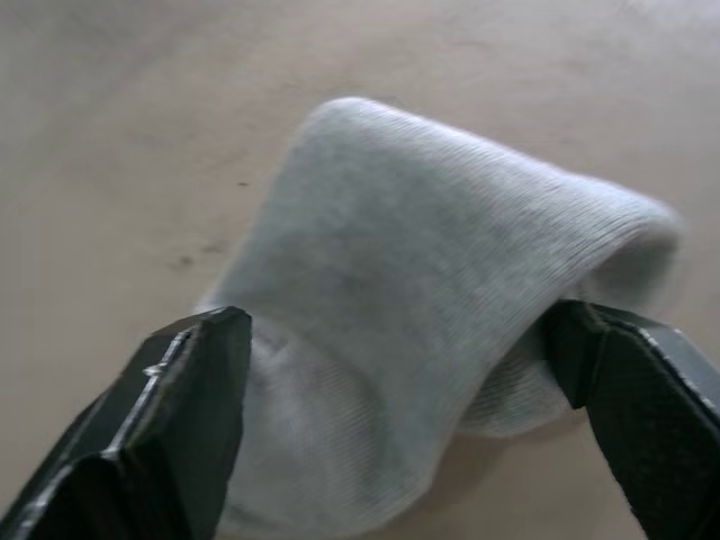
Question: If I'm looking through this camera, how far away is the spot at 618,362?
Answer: 3.0 in

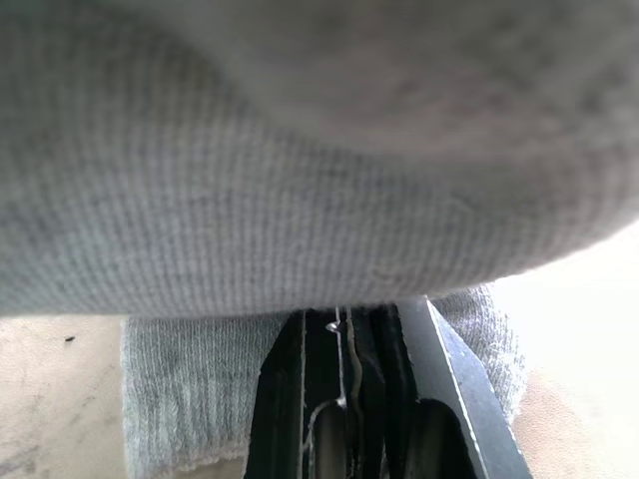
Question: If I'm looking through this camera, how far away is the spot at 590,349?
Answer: 4.2 in

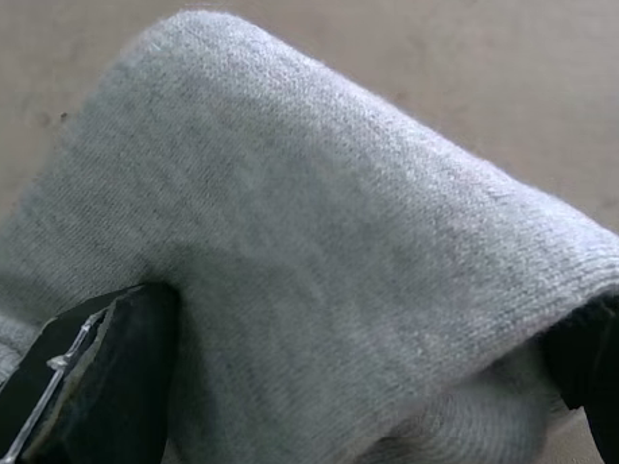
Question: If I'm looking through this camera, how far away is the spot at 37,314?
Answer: 3.8 in

